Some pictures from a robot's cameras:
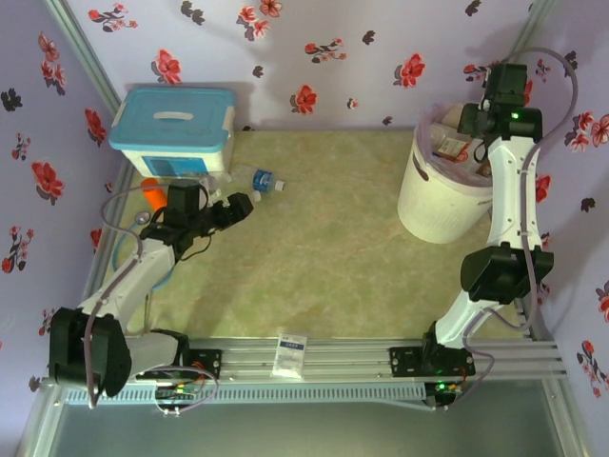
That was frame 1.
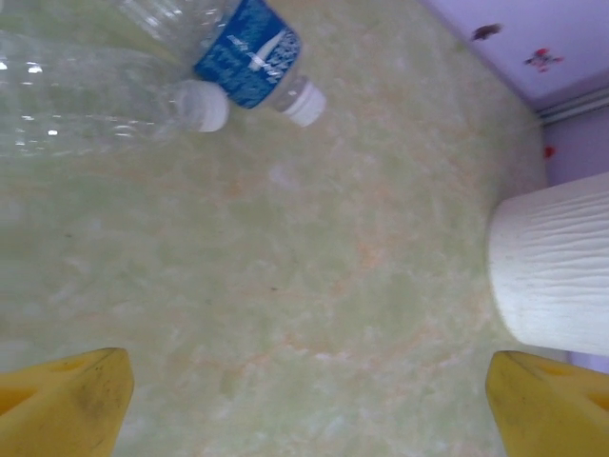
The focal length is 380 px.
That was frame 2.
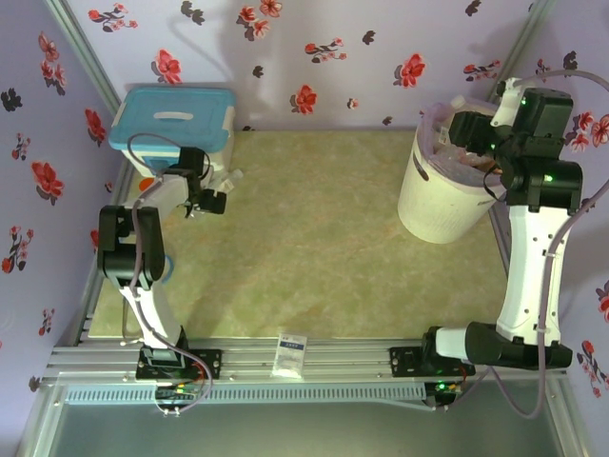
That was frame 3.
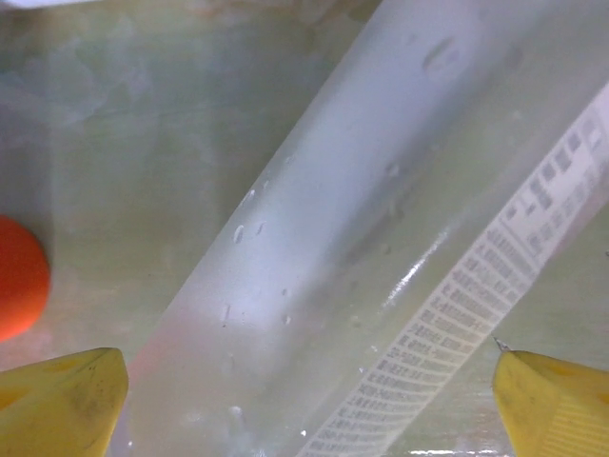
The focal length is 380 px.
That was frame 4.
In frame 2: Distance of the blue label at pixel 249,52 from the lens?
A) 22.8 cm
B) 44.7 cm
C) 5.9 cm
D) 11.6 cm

A) 22.8 cm

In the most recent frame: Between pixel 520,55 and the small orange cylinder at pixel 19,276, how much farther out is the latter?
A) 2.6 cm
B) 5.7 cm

A) 2.6 cm

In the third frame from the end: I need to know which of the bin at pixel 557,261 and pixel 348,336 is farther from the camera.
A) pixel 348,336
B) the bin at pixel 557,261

B) the bin at pixel 557,261

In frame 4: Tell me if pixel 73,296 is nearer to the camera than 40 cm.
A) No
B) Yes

B) Yes

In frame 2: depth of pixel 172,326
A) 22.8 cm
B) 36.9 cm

A) 22.8 cm

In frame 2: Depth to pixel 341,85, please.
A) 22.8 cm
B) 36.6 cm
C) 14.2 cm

B) 36.6 cm

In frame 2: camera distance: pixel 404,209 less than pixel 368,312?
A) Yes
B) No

B) No

